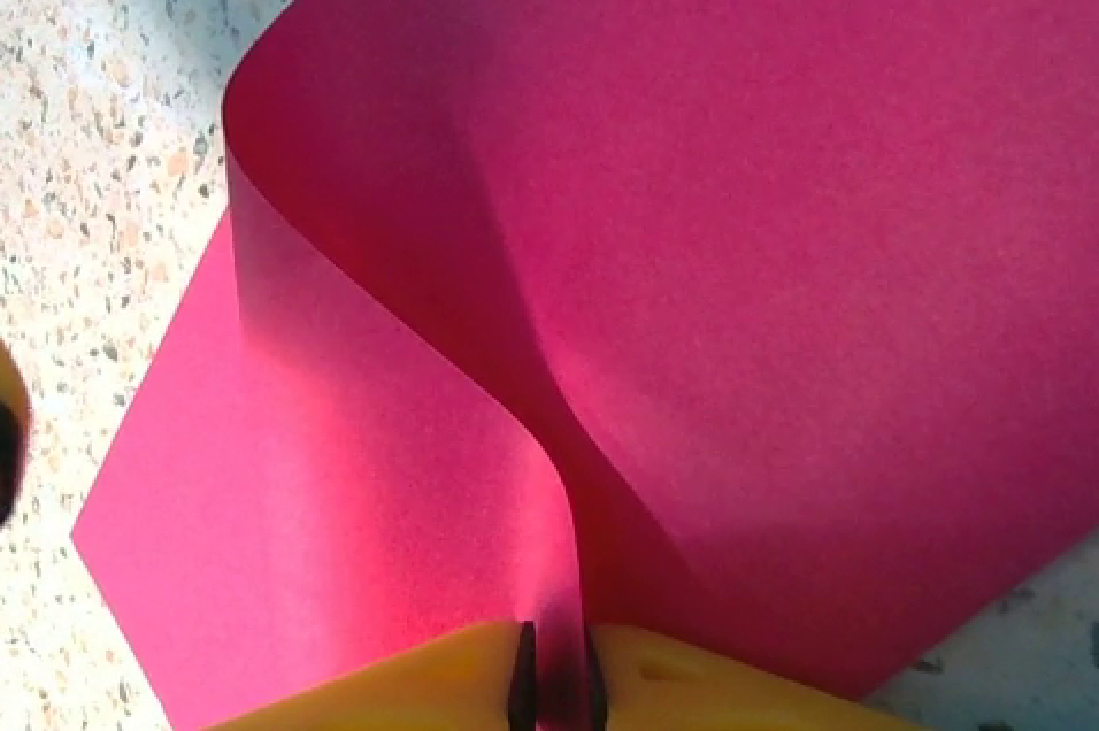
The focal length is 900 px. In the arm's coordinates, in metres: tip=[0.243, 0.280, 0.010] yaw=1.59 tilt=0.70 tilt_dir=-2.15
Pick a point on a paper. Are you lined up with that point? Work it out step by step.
Paper: pixel (755, 162)
Going straight down, the gripper lands at: (554, 665)
Gap right in the image ≈ 0.020 m
Gap up in the image ≈ 0.050 m
Image right, in the arm's axes = (cos(yaw), sin(yaw)) = (cos(1.59), sin(1.59)) = (-0.019, 1.000)
Image up, in the arm's axes = (-sin(yaw), cos(yaw)) = (-1.000, -0.019)
Move = gap right × image right + gap up × image up = 0.020 × (-0.019, 1.000) + 0.050 × (-1.000, -0.019) = (-0.050, 0.019) m
Goal = tip + move = (0.243, 0.280) + (-0.050, 0.019) = (0.193, 0.299) m
Length of the move = √((-0.050)² + 0.019²) = 0.053 m
Lined up (within 0.02 m)? 0.053 ≥ 0.02, so no
